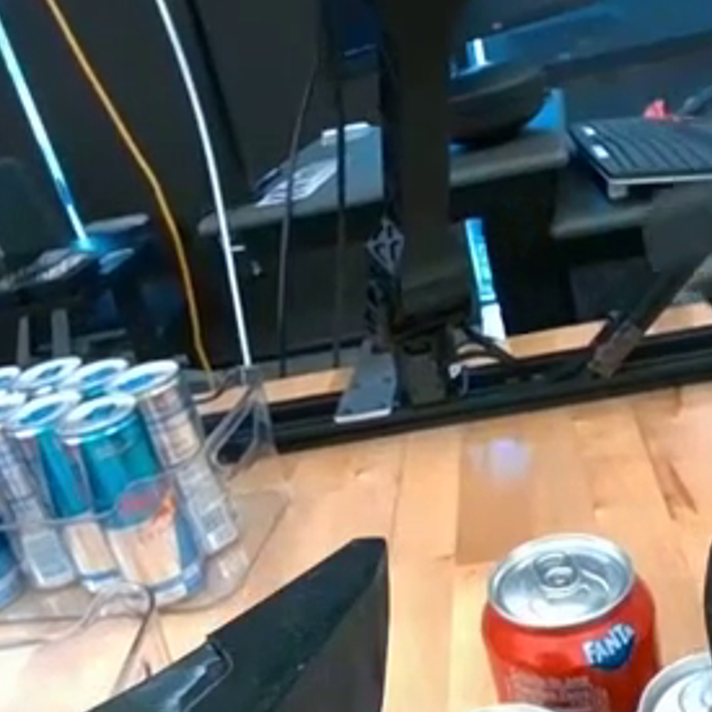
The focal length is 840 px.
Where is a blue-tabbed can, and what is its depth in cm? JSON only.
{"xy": [102, 428], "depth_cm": 51.7}
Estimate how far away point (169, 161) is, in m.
2.960
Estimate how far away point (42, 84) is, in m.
2.961
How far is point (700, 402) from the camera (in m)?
0.672
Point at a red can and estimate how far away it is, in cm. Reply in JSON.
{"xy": [568, 622], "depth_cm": 29.1}
